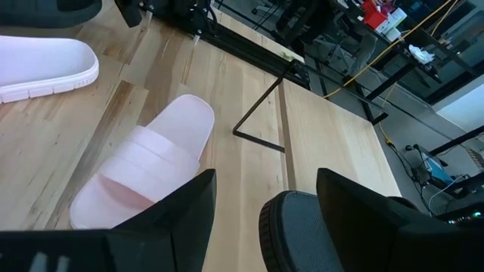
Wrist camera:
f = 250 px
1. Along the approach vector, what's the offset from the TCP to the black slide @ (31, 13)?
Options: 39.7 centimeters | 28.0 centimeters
28.0 centimeters
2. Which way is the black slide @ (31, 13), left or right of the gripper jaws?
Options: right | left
left
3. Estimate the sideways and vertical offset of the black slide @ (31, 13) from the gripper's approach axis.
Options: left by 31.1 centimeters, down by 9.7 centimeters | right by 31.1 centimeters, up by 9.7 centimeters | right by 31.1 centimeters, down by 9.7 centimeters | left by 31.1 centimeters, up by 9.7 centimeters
left by 31.1 centimeters, up by 9.7 centimeters
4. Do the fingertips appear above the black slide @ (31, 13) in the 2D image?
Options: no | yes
no
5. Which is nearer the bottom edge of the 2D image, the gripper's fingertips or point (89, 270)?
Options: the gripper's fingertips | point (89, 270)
point (89, 270)
